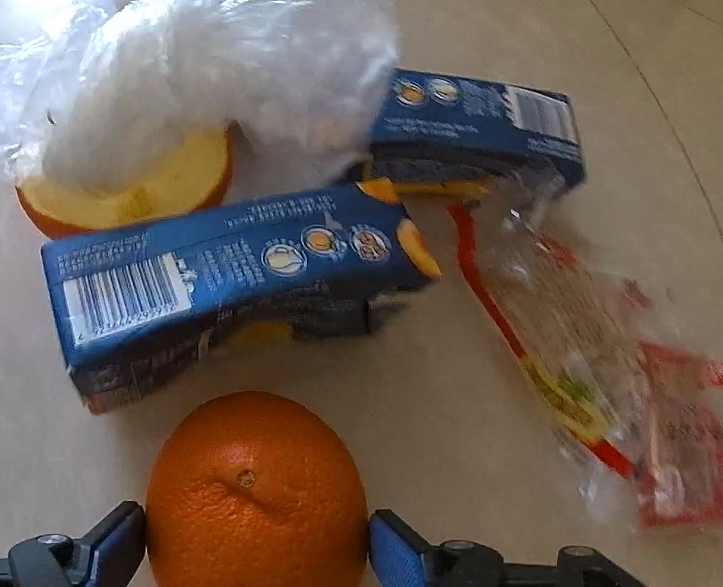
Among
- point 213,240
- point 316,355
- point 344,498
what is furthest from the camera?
point 316,355

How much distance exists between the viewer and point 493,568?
8.3 centimetres

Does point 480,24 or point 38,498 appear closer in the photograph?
point 38,498

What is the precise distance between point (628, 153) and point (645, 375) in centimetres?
14.9

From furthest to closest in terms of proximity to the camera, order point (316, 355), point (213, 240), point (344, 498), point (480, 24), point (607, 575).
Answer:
point (480, 24) → point (316, 355) → point (213, 240) → point (344, 498) → point (607, 575)

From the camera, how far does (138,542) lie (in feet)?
0.350

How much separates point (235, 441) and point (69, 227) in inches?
3.46

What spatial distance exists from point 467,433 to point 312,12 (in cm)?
15.0

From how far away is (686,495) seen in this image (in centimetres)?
19.8

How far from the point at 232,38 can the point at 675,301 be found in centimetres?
24.0

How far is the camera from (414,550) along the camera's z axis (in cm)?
9.6

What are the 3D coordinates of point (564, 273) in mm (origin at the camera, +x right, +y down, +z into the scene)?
(87, -11, 220)

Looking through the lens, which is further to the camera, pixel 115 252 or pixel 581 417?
pixel 581 417

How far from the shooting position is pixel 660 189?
291 millimetres

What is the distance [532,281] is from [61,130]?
18.0 cm

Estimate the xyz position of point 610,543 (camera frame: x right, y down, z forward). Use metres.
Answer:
(0.106, 0.095, 0.188)

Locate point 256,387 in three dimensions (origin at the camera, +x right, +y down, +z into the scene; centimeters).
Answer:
(-3.6, 3.2, 18.0)

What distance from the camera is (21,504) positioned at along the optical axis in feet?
0.481

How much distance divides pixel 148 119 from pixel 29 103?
0.132ft

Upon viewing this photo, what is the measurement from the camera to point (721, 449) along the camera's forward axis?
21.2 centimetres

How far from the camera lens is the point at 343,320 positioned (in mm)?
174

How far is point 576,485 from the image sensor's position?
0.629 ft

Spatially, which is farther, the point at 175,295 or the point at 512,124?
the point at 512,124
